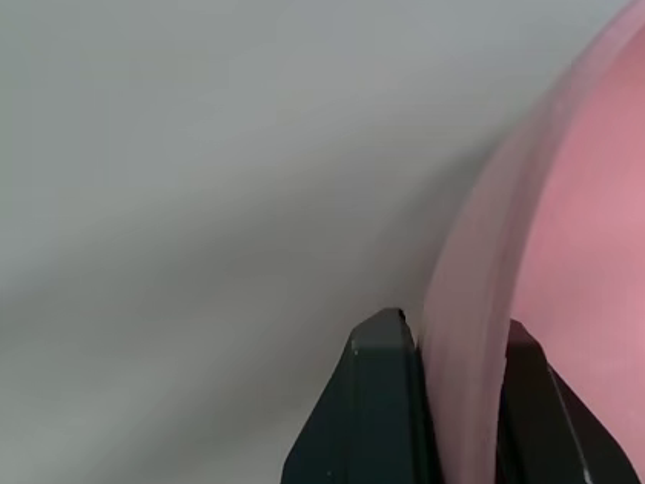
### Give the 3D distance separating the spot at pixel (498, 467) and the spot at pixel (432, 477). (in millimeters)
8 millimetres or so.

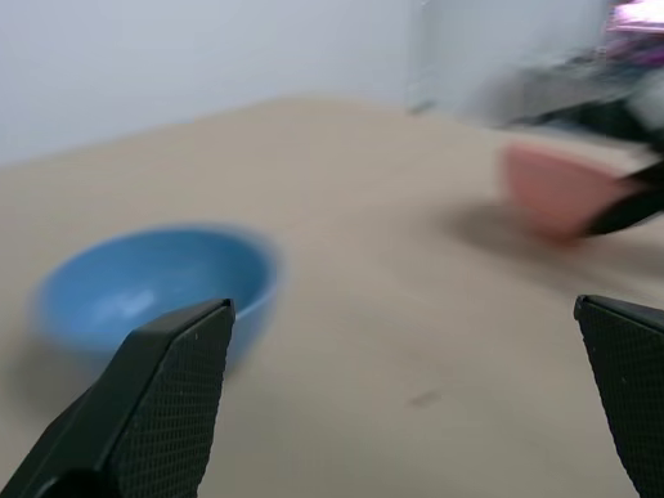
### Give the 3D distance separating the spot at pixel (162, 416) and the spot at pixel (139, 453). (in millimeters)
7 millimetres or so.

